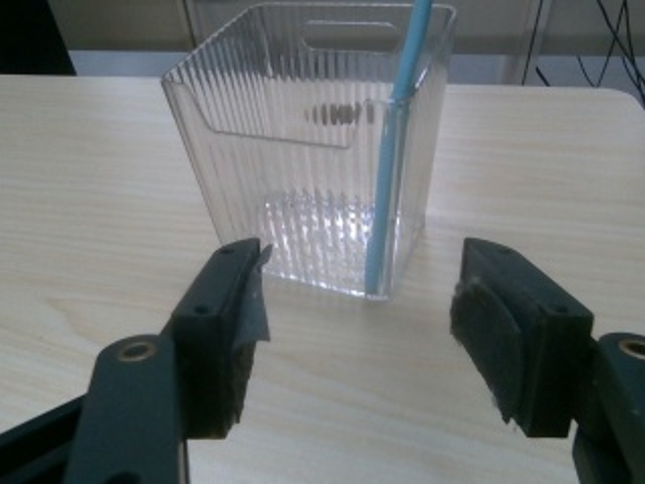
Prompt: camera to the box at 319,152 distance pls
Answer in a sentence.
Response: The range from the camera to the box at 319,152 is 0.17 meters.

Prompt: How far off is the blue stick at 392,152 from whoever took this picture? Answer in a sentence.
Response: The distance from the camera to the blue stick at 392,152 is 0.16 meters.

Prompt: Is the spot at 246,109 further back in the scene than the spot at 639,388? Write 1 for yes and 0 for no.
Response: 1

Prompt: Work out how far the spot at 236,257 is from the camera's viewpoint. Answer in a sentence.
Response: The image puts the spot at 236,257 at a depth of 0.09 meters.

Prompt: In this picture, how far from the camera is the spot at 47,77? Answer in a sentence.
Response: Measured from the camera, the spot at 47,77 is 0.54 meters away.

